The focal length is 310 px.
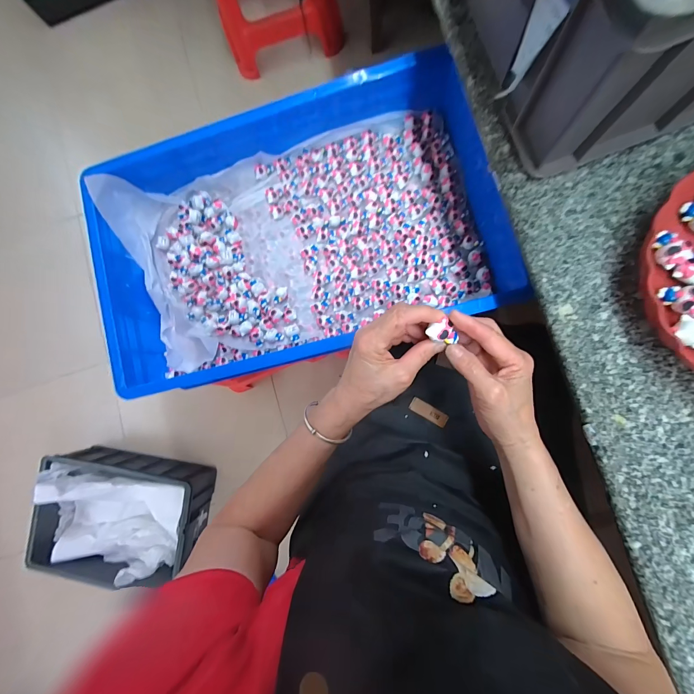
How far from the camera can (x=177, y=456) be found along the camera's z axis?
49.69 inches

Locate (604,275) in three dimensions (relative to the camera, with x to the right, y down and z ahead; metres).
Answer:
(0.266, -0.074, 0.324)

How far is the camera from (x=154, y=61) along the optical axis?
1226mm

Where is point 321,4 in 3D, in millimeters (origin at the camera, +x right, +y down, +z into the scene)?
(-85, -1121, 1030)

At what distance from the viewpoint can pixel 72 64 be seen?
4.463ft

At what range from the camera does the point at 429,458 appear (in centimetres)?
43.5

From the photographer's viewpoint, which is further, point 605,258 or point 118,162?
point 118,162

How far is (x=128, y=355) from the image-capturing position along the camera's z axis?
1.705 ft

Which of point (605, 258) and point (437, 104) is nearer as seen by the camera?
point (605, 258)

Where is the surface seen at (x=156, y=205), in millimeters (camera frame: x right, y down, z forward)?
(-366, -272, 606)

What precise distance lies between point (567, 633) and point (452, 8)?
2.154ft

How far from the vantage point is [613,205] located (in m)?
0.33

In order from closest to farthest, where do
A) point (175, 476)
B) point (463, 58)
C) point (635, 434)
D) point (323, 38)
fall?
point (635, 434) < point (463, 58) < point (175, 476) < point (323, 38)

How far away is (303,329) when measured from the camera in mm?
581

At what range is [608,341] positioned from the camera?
1.048 ft

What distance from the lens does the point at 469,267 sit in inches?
21.10

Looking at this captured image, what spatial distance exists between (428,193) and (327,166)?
0.623 feet

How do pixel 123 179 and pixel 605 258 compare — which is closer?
pixel 605 258

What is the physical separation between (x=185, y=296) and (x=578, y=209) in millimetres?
616

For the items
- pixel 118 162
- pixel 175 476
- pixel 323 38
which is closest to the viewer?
pixel 118 162

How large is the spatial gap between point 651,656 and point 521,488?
0.503 feet

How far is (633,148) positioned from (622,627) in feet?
1.49

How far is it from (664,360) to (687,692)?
1.009 ft
